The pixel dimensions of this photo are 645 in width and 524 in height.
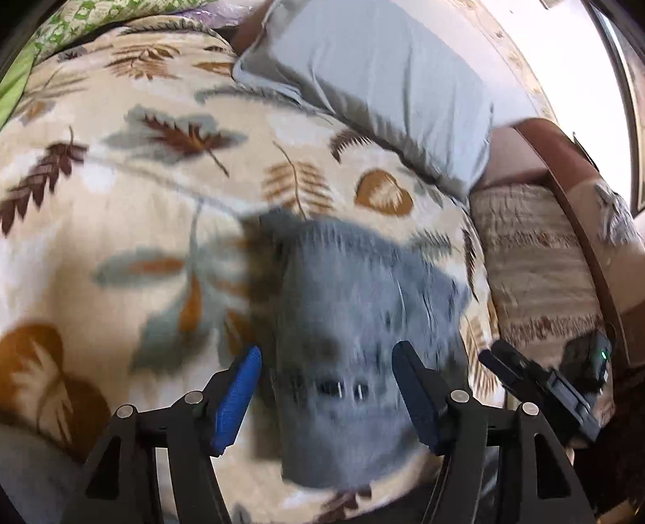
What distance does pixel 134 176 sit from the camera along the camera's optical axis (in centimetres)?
19.6

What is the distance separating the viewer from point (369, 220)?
388mm

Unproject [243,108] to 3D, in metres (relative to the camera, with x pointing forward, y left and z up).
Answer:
(0.335, 0.123, 0.241)

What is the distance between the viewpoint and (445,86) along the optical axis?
1.513 feet

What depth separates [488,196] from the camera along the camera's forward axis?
66.1 centimetres

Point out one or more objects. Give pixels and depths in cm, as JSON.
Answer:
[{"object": "blanket", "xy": [114, 212], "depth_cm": 17.2}]

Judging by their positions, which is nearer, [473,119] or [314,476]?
[314,476]

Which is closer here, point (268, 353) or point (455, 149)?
point (268, 353)

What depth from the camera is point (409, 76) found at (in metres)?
0.427

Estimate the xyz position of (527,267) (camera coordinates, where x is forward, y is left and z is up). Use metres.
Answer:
(0.504, -0.523, -0.004)

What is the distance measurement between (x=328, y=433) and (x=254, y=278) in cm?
14.8

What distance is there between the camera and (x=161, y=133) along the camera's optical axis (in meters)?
0.234

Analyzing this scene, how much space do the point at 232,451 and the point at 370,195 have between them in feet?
1.333

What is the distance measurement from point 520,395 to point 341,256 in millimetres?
225

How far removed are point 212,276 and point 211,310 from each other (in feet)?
0.101

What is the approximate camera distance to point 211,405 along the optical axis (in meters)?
0.069

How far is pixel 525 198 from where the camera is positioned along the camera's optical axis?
59.6 centimetres

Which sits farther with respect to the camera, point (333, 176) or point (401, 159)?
point (401, 159)
